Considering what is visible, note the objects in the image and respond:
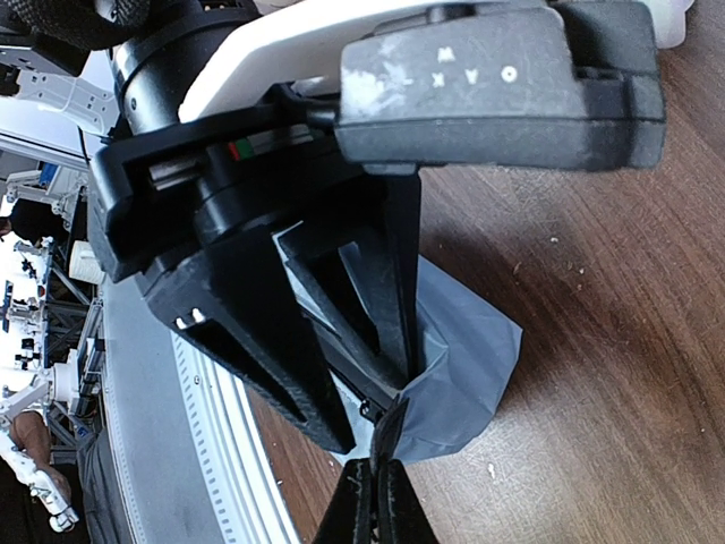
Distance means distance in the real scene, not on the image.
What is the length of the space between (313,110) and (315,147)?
0.01 m

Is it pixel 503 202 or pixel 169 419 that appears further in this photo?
pixel 169 419

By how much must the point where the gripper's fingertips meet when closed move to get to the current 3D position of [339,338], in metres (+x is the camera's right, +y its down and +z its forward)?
(-0.013, -0.028, 0.054)

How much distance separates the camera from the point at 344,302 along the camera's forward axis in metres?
0.15

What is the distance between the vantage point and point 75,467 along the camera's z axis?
2.414 ft

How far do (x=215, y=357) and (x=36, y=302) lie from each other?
12.606 feet

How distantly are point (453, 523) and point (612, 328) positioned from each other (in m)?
0.14

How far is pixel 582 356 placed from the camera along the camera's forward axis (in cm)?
16.1

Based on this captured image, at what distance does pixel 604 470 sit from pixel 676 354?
0.211ft

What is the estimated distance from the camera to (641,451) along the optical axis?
0.13m

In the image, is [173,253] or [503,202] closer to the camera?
[173,253]

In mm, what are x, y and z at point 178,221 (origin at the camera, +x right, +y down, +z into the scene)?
(-46, -12, 86)

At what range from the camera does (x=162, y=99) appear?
0.09 meters

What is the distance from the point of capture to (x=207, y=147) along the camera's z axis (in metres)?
0.08

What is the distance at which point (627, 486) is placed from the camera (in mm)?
132

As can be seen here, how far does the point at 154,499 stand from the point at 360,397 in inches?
20.98

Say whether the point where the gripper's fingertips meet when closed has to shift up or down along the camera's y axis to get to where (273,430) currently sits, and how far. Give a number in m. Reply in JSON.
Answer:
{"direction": "down", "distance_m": 0.078}

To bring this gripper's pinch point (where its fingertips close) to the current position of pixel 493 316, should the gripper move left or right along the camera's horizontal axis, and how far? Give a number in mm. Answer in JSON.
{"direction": "right", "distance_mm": 60}

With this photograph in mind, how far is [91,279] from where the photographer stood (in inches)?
29.79

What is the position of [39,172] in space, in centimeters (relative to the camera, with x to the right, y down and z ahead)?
(-100.9, -29.6, 85.1)

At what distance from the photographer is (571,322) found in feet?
0.55

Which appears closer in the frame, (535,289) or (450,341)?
(450,341)

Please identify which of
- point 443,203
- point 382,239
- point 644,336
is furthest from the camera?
point 443,203

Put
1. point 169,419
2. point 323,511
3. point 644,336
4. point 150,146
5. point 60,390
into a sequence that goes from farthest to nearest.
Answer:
point 60,390, point 169,419, point 323,511, point 644,336, point 150,146

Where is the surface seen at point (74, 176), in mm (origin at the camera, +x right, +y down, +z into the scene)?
(-820, -260, 833)

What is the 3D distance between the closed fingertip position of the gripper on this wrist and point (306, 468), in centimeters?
20.3

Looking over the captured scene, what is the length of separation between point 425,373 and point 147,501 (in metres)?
0.60
